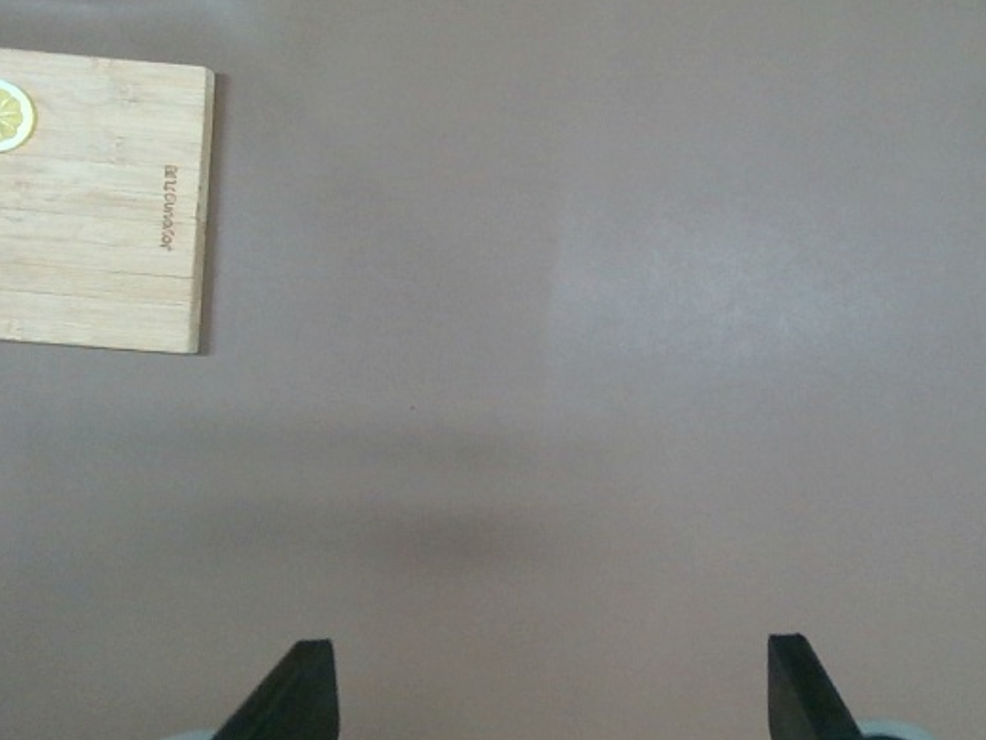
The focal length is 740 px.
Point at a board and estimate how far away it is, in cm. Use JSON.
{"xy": [99, 137], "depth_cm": 59.9}
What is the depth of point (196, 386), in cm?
62.5
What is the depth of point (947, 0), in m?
0.620
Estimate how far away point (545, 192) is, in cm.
62.3
